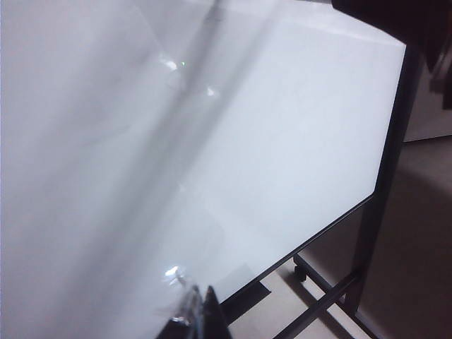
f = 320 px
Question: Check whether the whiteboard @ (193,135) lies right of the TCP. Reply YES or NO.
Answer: NO.

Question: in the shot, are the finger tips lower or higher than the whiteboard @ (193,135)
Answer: Lower.

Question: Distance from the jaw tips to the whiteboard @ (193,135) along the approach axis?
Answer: About 24.0 centimetres.

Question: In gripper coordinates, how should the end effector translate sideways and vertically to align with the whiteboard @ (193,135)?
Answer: 3.2 centimetres to the left, 4.9 centimetres down.

